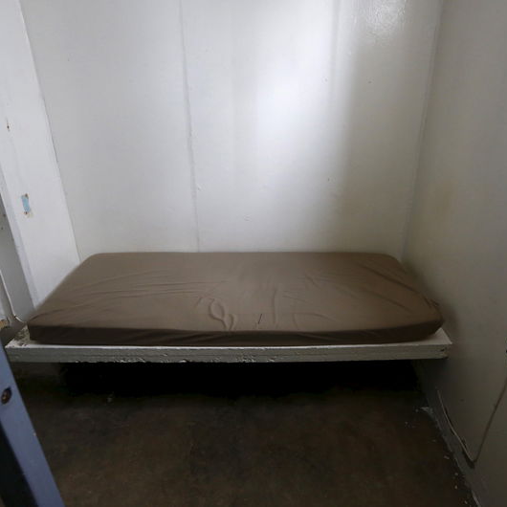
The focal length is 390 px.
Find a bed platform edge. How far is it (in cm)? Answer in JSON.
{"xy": [227, 356], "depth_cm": 175.9}
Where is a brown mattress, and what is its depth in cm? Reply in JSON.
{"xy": [235, 301], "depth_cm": 190.5}
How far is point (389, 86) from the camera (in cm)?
208.7
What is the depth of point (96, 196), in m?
2.32
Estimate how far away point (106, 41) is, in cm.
203.0
